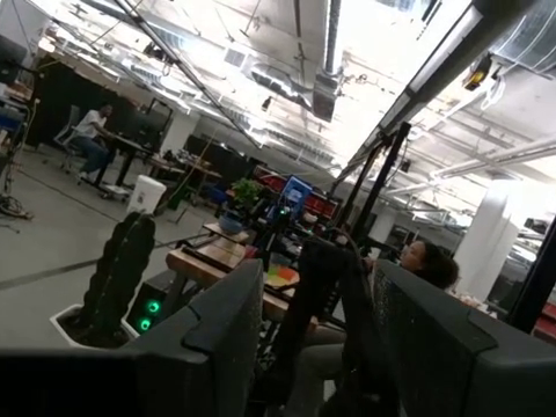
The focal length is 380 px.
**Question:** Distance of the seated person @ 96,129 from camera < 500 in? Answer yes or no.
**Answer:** Yes.

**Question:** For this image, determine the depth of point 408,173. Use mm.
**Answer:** 5474 mm or so.

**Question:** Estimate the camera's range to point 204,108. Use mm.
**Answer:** Close to 5794 mm.

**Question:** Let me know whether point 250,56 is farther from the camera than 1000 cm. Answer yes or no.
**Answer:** No.

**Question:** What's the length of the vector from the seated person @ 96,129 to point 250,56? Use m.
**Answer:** About 2.571 m apart.

